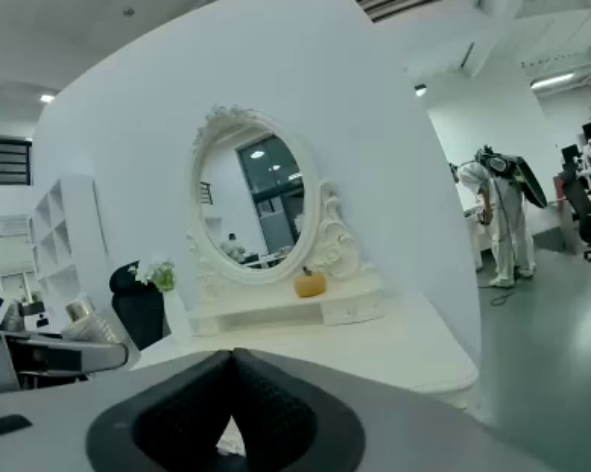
Pixel [79, 90] is farther from the camera than pixel [359, 113] by 56 centimeters.
Between pixel [146, 287] and pixel [423, 129], the one that lies farther from the camera is pixel [146, 287].
The camera sees pixel [56, 207] at a depth of 107 centimeters.
